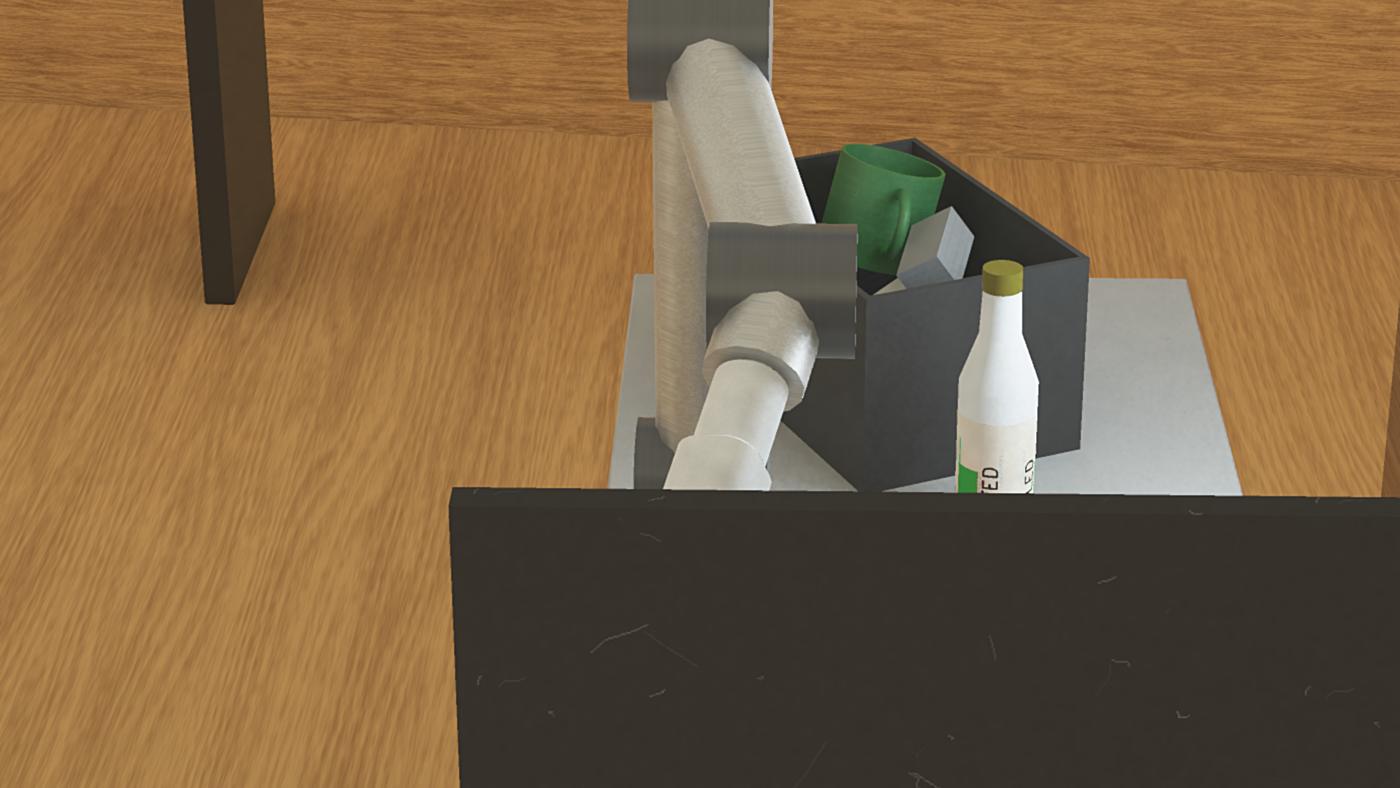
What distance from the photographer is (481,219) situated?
5.386 m

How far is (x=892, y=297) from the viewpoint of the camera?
2556 mm

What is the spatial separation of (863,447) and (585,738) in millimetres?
1049

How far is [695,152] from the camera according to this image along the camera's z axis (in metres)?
2.016

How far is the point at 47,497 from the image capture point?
4478 mm

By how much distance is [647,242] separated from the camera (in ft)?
17.371

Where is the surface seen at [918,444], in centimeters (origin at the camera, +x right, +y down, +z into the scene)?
(17.5, 4.0, 262.2)

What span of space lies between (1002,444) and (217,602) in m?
1.941

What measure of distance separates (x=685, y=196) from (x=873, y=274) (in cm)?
81.8

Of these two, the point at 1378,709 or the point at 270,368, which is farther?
the point at 270,368

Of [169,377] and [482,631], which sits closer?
[482,631]

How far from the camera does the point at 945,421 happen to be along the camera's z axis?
2.624 metres

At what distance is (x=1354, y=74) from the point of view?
5463 mm

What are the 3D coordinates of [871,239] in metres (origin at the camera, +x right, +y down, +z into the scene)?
(0.142, -0.128, 2.722)

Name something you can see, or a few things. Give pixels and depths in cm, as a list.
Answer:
- mug (882, 200): 271.3 cm

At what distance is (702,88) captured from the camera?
2024 millimetres

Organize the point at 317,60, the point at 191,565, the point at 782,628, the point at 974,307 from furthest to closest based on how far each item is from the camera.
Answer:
the point at 317,60 > the point at 191,565 > the point at 974,307 > the point at 782,628

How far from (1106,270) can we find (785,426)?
8.286 feet
